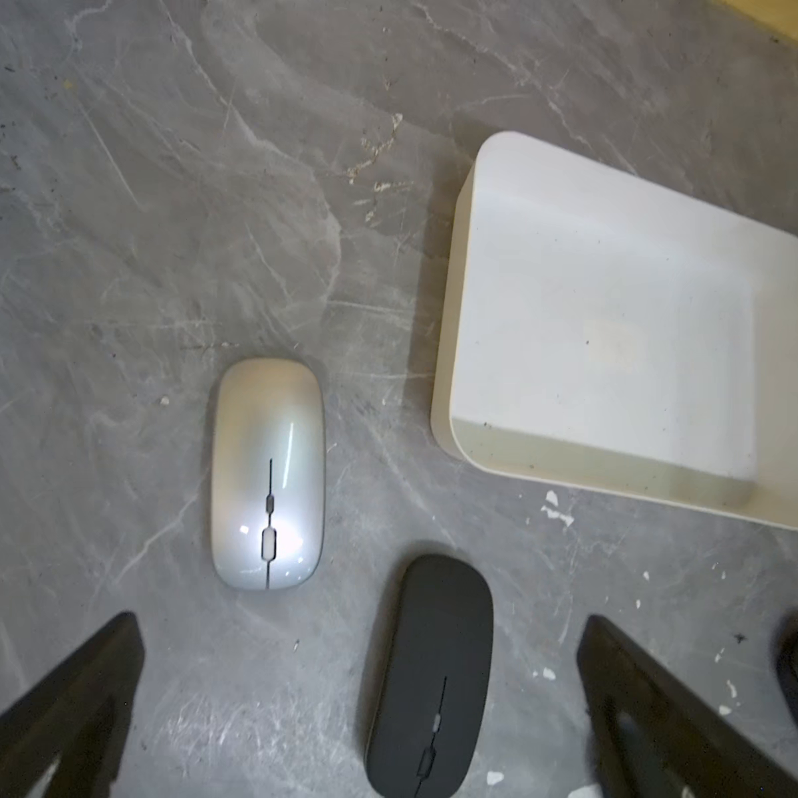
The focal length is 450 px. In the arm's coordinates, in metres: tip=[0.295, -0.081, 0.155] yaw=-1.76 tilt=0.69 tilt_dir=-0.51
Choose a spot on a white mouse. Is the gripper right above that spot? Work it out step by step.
White mouse: pixel (267, 430)
Spot straight below the gripper: (286, 546)
Offset right in the image ≈ -0.011 m
Offset up in the image ≈ 0.053 m
Image right, in the arm's axes = (cos(yaw), sin(yaw)) = (cos(-1.76), sin(-1.76)) = (-0.188, -0.982)
Image up, in the arm's axes = (-sin(yaw), cos(yaw)) = (0.982, -0.188)
Move = offset right × image right + offset up × image up = -0.011 × (-0.188, -0.982) + 0.053 × (0.982, -0.188) = (0.054, 0.001) m
Target = tip + move = (0.295, -0.081) + (0.054, 0.001) = (0.349, -0.080) m
Length of the move = √(0.054² + 0.001²) = 0.054 m
Lined up (within 0.02 m)? 0.054 ≥ 0.02, so no
